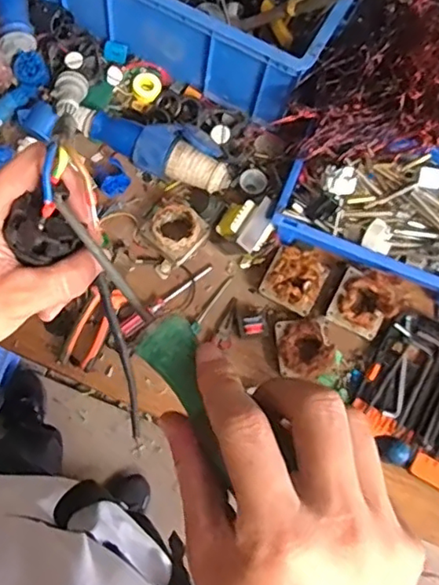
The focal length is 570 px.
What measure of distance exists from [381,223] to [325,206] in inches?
3.34

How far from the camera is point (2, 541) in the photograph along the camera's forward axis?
424 mm

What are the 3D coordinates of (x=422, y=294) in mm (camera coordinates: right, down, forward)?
(316, 2, 949)

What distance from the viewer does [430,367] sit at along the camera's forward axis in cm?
88.9

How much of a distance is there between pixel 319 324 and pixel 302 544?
673 millimetres

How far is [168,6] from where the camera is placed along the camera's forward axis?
32.08 inches

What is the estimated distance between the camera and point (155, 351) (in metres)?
0.25

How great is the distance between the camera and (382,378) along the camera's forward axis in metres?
0.87

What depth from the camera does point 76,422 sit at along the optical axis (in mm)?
1505

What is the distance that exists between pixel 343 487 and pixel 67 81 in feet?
2.73

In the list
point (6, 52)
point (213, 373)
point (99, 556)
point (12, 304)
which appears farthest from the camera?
point (6, 52)

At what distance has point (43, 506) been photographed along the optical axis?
55.0 centimetres

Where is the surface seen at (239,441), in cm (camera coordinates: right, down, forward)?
(0.6, 5.3, 20.7)

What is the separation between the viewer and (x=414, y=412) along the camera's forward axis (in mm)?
869

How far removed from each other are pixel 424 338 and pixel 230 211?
34.6 centimetres

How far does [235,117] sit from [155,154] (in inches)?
5.77

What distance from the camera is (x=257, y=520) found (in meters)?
0.20

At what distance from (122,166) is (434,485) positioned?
0.66 m

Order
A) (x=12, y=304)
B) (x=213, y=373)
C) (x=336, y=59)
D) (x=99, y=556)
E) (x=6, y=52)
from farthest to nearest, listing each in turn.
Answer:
1. (x=6, y=52)
2. (x=336, y=59)
3. (x=99, y=556)
4. (x=12, y=304)
5. (x=213, y=373)

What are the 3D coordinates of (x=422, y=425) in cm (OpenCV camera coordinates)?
(28.4, 18.9, 86.3)

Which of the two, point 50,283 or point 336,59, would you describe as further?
point 336,59

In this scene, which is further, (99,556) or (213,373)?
(99,556)

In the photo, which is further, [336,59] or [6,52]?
[6,52]
